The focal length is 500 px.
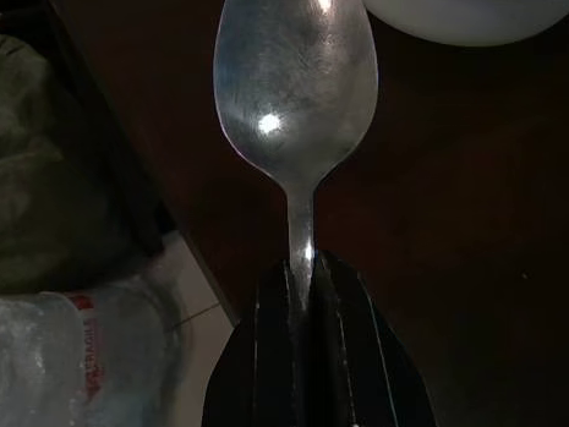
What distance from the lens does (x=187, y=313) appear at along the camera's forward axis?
2.811ft

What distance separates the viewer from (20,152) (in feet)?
1.920

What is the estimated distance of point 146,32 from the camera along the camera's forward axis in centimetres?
25.2

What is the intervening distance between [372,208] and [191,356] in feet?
2.263

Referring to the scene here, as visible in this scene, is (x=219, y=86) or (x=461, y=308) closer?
(x=219, y=86)

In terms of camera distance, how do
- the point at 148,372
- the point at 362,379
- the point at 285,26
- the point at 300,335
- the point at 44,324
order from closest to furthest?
the point at 362,379
the point at 300,335
the point at 285,26
the point at 44,324
the point at 148,372

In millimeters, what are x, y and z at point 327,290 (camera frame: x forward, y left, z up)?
(91, -8, -14)

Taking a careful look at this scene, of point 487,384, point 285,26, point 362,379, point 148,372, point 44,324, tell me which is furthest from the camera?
point 148,372

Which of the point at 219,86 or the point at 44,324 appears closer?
the point at 219,86

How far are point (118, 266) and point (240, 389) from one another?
77.4cm

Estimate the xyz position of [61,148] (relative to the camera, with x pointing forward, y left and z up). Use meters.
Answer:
(0.613, 0.279, 0.081)

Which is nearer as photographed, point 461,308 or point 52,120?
point 461,308

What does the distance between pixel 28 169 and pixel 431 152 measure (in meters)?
0.523

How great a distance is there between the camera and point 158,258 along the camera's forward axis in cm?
90.0

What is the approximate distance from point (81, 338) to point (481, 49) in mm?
564

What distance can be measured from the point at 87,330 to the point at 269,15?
1.986 feet

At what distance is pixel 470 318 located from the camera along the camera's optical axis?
17.3 cm

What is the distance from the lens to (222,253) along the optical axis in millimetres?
183

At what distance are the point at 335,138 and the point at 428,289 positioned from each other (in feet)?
0.275

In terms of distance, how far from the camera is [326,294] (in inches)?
3.56

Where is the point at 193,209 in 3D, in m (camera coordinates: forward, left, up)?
(0.193, 0.035, 0.001)

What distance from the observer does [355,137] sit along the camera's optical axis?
121 millimetres

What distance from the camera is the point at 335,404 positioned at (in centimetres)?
7.1
